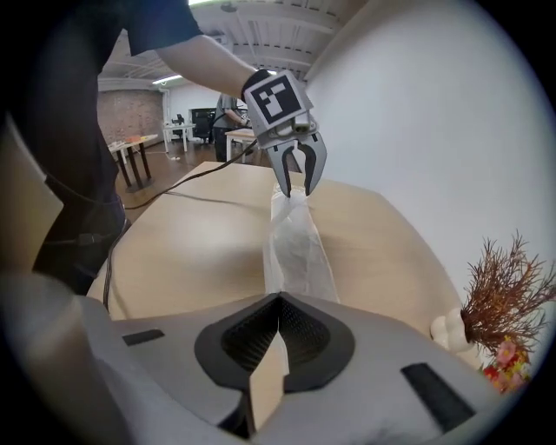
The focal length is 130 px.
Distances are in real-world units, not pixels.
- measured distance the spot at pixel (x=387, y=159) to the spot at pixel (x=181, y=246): 107.6 centimetres
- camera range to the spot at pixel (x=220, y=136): 147.7 centimetres
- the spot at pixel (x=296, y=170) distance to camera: 283.7 centimetres
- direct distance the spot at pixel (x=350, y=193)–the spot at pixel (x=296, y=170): 250.8 centimetres
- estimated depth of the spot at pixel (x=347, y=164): 110.7 centimetres
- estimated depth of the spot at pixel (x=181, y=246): 21.0 centimetres
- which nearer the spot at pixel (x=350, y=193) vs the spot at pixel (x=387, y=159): the spot at pixel (x=350, y=193)
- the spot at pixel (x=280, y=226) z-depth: 30.1 centimetres
